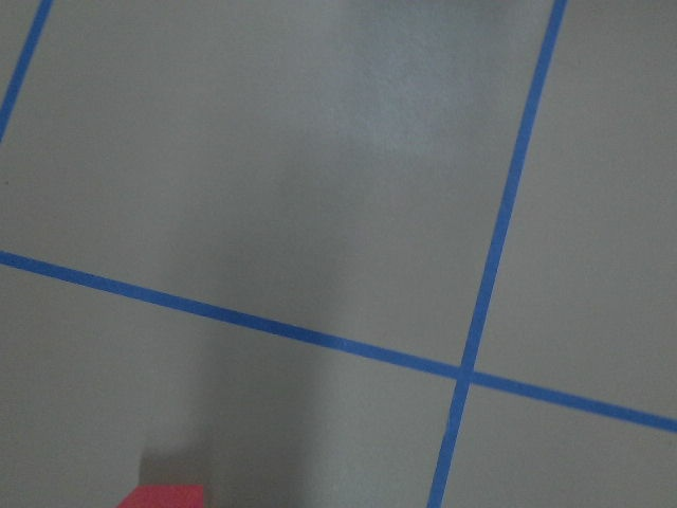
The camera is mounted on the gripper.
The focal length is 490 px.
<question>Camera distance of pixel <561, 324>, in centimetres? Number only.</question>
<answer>36.4</answer>
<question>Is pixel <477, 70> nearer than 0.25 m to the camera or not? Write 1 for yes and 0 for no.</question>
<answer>0</answer>
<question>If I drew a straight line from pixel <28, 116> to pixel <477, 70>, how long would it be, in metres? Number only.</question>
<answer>0.342</answer>
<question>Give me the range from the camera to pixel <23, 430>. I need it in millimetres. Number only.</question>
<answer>372</answer>
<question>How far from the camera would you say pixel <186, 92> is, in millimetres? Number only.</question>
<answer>369</answer>
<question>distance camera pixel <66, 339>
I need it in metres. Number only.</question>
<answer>0.371</answer>
